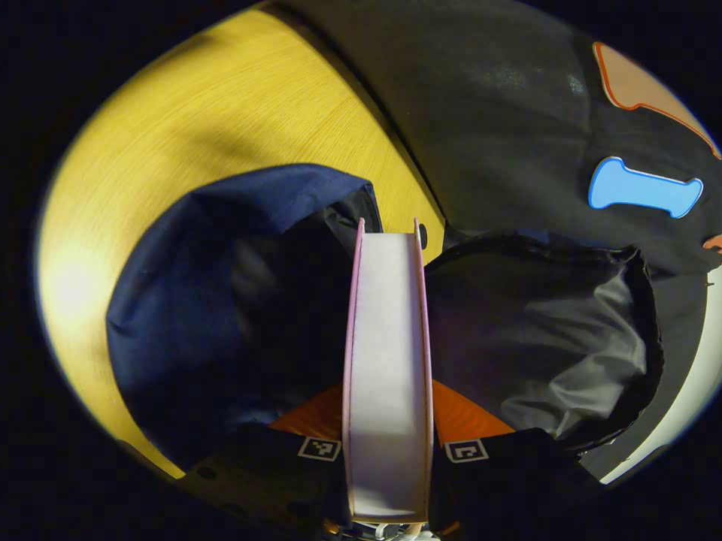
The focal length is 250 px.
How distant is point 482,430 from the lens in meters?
0.067

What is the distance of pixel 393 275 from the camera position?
4.26 inches

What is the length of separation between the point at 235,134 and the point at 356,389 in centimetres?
22.1

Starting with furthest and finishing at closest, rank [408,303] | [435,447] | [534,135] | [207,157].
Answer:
1. [534,135]
2. [207,157]
3. [408,303]
4. [435,447]

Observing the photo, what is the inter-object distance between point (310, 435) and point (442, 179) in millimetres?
452

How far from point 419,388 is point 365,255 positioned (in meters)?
0.072

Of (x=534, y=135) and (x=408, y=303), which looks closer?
(x=408, y=303)

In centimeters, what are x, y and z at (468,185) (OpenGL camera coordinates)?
(19.4, 18.1, -38.9)

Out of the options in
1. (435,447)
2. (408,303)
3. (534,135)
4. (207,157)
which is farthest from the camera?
(534,135)

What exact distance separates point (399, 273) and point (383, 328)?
0.030 meters

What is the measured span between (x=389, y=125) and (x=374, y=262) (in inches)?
13.06

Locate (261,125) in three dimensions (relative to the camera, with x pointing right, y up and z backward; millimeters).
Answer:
(-96, 148, -169)

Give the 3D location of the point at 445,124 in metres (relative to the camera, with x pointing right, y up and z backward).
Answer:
(0.111, 0.238, -0.267)

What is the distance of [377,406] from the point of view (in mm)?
78

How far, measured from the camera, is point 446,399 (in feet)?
0.327

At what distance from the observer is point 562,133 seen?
179 millimetres

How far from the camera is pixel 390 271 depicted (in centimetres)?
10.9

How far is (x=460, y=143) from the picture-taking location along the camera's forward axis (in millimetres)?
295

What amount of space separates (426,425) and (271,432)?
0.194 feet

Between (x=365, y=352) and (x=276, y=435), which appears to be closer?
(x=276, y=435)

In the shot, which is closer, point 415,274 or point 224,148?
point 415,274

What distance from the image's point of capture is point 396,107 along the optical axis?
10.54 inches

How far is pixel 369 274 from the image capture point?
0.110 meters
